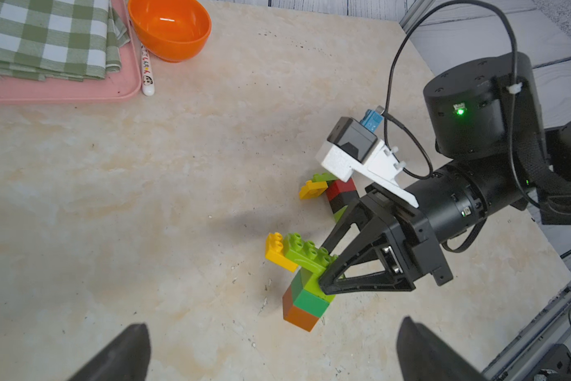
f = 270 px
the white pen located at (148, 81) lateral offset from jaws: 16.3cm to the left
horizontal and vertical gripper correction for the green checked cloth located at (27, 26): 29.0cm to the left, 8.8cm up
the orange bowl located at (172, 23) along-axis offset from the jaw tips: 41.1cm
the green checked cloth located at (27, 26) ahead of fingertips along the gripper's axis: 31.0cm
approach-axis distance from the fingertips to the white pen located at (148, 81): 32.5cm
